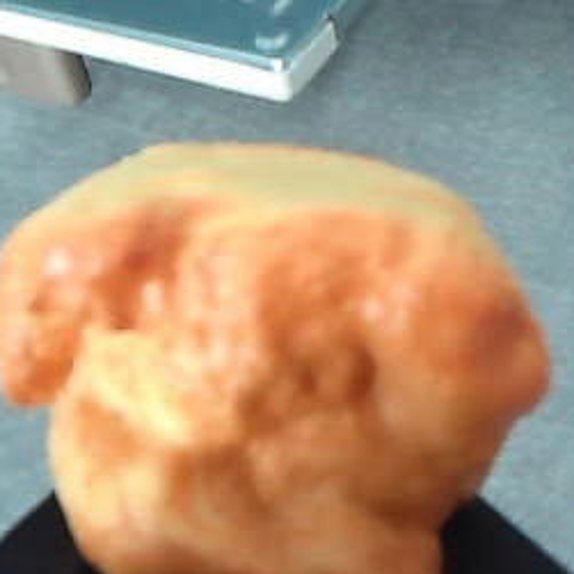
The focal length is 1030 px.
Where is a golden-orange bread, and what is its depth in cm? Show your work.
Position in the image: (273, 383)
Edges: (69, 519), (521, 293)
Span in the image = sqrt((521 - 69)^2 + (519 - 293)^2) = 505 px
Physical span ≈ 4.2 cm
Distance from the camera = focal length * physical span / span in the image = 1030 * 4.2 / 505 = 8.6 cm
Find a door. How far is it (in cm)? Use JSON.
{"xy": [284, 14], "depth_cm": 21.3}
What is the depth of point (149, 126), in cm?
36.8
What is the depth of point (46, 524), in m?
0.098
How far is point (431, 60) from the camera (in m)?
0.321
